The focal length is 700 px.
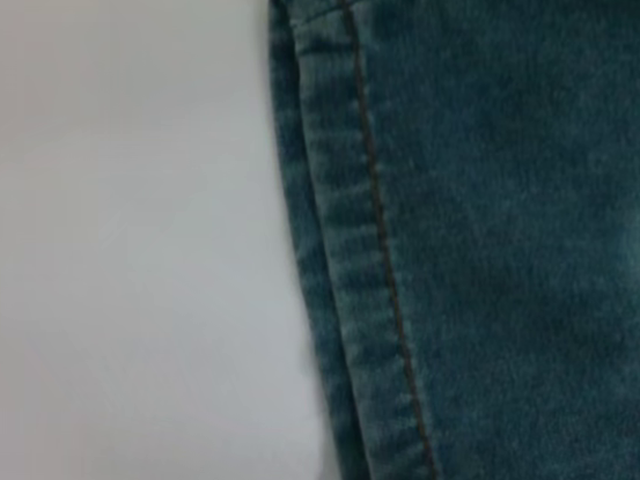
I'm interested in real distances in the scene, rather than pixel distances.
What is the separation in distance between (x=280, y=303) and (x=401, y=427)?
1.71 inches

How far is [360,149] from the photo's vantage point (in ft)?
0.58

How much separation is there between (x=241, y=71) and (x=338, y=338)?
0.240 feet

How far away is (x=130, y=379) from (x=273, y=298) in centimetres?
4.3

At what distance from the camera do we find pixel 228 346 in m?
0.18

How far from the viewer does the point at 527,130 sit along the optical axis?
175 millimetres

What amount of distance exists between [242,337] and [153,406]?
2.9 cm

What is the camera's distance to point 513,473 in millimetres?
176

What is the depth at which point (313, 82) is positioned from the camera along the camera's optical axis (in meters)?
0.18

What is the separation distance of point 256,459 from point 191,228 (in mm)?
62

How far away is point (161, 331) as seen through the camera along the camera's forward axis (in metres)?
0.18

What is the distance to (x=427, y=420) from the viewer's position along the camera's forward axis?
0.18 meters

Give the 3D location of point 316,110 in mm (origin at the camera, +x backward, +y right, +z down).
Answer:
(-178, -1, -33)

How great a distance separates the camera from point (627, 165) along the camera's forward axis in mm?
173

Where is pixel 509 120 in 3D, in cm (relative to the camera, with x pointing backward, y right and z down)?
(-17.5, 4.7, -2.9)

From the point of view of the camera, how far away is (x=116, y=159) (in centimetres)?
18.3

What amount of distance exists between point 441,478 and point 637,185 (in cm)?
8.7

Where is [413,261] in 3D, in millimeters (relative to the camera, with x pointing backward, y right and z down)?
(-177, 24, 6)
